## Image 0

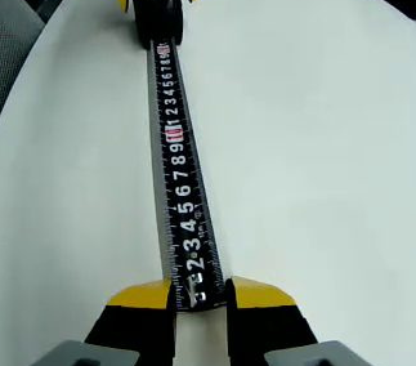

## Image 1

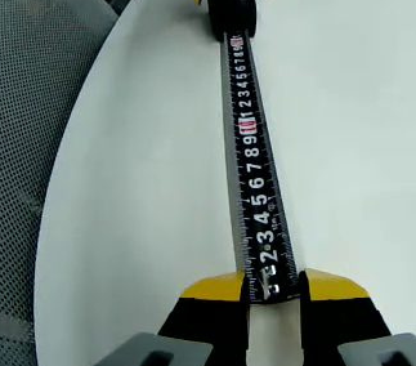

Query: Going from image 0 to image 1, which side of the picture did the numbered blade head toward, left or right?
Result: right
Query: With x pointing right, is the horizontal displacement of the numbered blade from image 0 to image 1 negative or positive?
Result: positive
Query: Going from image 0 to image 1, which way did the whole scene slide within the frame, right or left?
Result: right
